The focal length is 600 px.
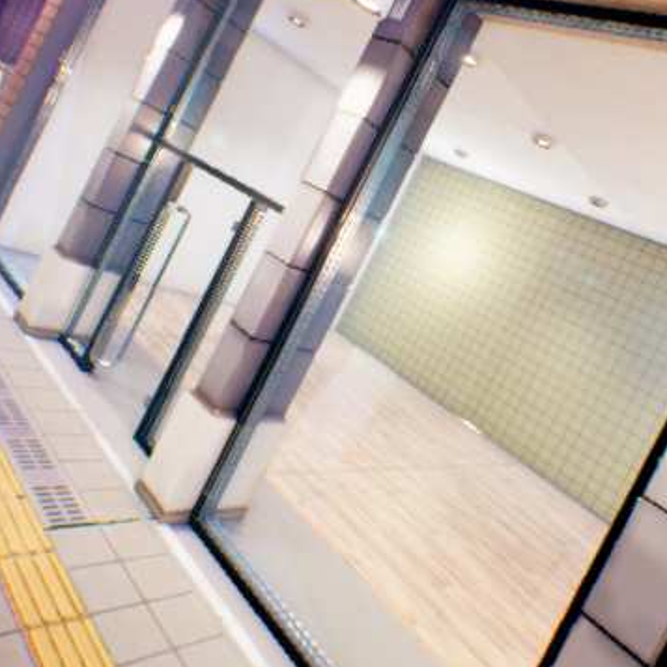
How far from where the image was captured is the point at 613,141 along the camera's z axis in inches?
224

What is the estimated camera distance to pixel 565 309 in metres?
10.3

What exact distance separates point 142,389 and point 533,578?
14.5ft

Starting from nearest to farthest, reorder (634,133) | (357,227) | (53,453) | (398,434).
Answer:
1. (357,227)
2. (53,453)
3. (634,133)
4. (398,434)

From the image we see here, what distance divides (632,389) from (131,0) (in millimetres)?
9397

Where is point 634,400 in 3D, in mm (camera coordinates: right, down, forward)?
(4859, 1063, 9334)

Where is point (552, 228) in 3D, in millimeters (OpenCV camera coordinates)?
(4101, -1960, 10605)

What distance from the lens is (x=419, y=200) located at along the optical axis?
12678 mm

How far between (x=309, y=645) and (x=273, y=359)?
1763mm

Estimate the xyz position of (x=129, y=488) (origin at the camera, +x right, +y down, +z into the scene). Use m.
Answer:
(-1.43, 1.08, 4.71)

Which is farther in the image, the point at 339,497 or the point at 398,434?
the point at 398,434

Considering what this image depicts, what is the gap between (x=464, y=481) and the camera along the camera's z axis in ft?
26.8

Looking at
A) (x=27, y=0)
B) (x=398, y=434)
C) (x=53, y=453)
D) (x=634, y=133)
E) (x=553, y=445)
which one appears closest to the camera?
(x=53, y=453)

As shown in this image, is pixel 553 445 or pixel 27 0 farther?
pixel 27 0

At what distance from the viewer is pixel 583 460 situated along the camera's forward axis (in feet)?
32.0

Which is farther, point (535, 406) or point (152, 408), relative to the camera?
point (535, 406)

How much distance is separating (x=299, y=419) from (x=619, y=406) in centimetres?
540

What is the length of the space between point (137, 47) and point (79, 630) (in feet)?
24.4

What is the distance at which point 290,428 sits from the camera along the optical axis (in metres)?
7.14

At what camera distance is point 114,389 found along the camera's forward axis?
19.9 ft

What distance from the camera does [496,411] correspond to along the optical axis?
10.9 meters

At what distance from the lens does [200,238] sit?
34.2ft

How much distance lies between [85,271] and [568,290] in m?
7.75
